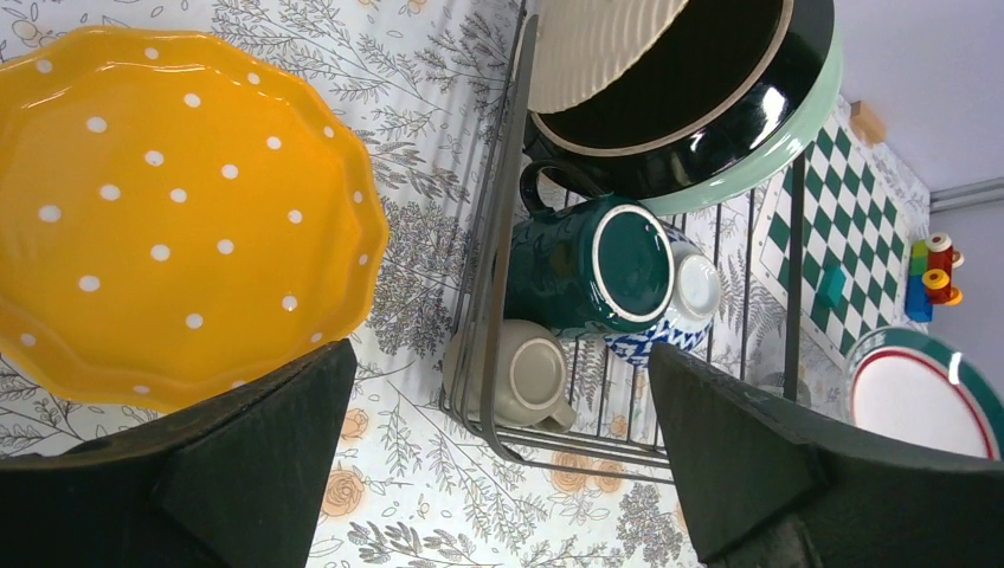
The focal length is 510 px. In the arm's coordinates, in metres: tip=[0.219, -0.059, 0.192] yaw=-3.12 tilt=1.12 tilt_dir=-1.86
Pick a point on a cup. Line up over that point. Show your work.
Cup: pixel (522, 376)
Spot straight below the gripper: (338, 360)
Error right in the image ≈ 0.082 m
Error up in the image ≈ -0.009 m
Image right, in the arm's axes = (cos(yaw), sin(yaw)) = (cos(-3.12), sin(-3.12)) = (-1.000, -0.022)
Image up, in the arm's axes = (-sin(yaw), cos(yaw)) = (0.022, -1.000)
Move = error right * image right + error up * image up = 0.082 * (-1.000, -0.022) + (-0.009) * (0.022, -1.000) = (-0.082, 0.007) m
Target = tip + move = (0.219, -0.059) + (-0.082, 0.007) = (0.137, -0.052) m
Length of the move = sqrt((-0.082)^2 + 0.007^2) = 0.082 m
Lined up before the move (within 0.02 m)? 0.082 >= 0.02, so no
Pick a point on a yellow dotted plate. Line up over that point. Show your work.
Yellow dotted plate: pixel (166, 213)
Spot straight below the gripper: (338, 360)
Error right in the image ≈ -0.093 m
Error up in the image ≈ 0.075 m
Image right, in the arm's axes = (cos(yaw), sin(yaw)) = (cos(-3.12), sin(-3.12)) = (-1.000, -0.022)
Image up, in the arm's axes = (-sin(yaw), cos(yaw)) = (0.022, -1.000)
Move = error right * image right + error up * image up = -0.093 * (-1.000, -0.022) + 0.075 * (0.022, -1.000) = (0.095, -0.073) m
Target = tip + move = (0.219, -0.059) + (0.095, -0.073) = (0.314, -0.132) m
Length of the move = sqrt(0.095^2 + (-0.073)^2) = 0.120 m
Lined up before the move (within 0.02 m)? 0.120 >= 0.02, so no
